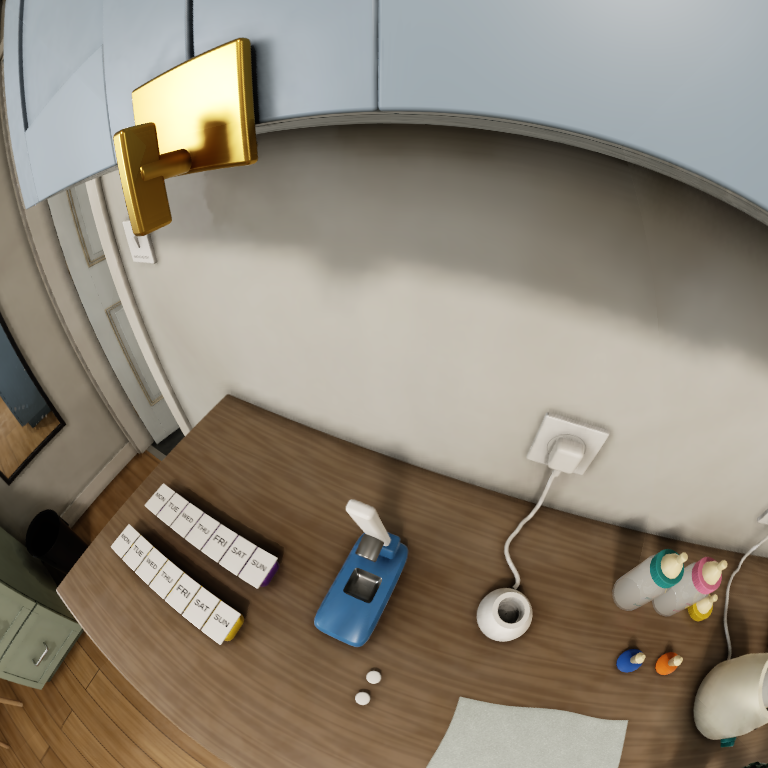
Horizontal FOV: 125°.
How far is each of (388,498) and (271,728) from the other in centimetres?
36.0

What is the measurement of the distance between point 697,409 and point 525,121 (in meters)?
0.39

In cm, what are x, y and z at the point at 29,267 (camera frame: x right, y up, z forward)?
(-137.3, 45.1, 80.9)

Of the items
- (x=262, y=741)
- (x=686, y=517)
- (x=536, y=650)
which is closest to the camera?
(x=262, y=741)

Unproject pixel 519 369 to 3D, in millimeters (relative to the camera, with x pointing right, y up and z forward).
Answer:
(147, 16, 362)

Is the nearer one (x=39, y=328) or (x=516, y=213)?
(x=516, y=213)

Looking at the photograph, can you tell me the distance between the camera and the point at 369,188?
0.997 feet

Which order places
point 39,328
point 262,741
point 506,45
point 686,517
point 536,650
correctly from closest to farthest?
1. point 506,45
2. point 262,741
3. point 536,650
4. point 686,517
5. point 39,328

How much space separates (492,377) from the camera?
384mm

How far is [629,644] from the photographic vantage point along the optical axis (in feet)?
0.97

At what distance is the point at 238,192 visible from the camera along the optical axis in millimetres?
361

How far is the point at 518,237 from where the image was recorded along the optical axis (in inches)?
10.92

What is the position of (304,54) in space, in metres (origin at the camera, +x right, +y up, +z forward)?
(-0.023, 0.096, 0.069)

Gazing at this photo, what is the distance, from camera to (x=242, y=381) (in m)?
0.61

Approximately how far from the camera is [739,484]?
29.3cm

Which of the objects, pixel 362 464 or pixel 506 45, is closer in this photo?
pixel 506 45

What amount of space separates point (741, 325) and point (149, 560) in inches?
29.57

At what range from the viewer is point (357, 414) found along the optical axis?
0.53 m

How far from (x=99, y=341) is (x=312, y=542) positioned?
4.625 ft

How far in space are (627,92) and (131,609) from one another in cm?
62.6

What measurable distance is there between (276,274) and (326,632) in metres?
0.44

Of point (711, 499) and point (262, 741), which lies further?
point (711, 499)

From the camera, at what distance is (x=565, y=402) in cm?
36.0
